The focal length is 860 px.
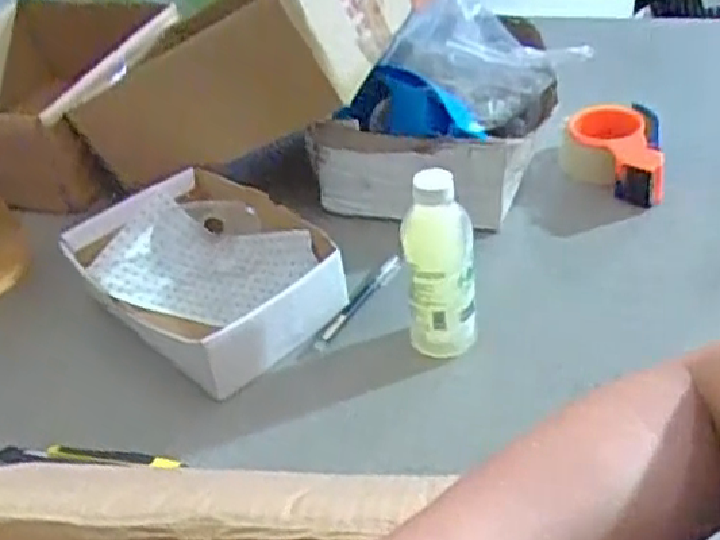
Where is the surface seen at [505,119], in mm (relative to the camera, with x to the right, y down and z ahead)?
(155, -160, 906)

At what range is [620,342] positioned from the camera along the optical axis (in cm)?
81.0

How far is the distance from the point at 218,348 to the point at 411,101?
13.02 inches

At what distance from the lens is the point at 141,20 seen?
1.15 meters

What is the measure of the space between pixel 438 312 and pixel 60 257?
15.06 inches

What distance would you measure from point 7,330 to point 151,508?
503 millimetres

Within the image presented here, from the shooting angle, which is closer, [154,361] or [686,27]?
[154,361]

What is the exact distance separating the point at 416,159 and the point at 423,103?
6.1cm

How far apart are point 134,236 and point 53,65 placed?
47.3 cm

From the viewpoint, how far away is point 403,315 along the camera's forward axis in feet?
2.58

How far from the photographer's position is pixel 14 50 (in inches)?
46.17

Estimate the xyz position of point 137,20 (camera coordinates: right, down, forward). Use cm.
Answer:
(-29.6, -33.1, 114.6)

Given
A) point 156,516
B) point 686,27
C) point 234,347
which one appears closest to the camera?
point 156,516

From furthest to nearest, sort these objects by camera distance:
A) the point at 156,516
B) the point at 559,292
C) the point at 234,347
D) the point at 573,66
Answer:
the point at 573,66 → the point at 559,292 → the point at 234,347 → the point at 156,516

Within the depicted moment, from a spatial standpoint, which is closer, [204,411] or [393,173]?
[204,411]

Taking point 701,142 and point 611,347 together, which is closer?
point 611,347

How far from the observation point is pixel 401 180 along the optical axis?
2.833 ft

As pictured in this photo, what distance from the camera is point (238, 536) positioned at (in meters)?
0.38

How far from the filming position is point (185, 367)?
2.496 ft

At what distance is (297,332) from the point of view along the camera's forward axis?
29.92 inches

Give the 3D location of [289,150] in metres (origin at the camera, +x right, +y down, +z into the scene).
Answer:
(-0.071, -0.121, 0.869)

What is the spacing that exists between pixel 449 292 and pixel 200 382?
23.4 centimetres

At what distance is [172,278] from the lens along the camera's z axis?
86.4 cm
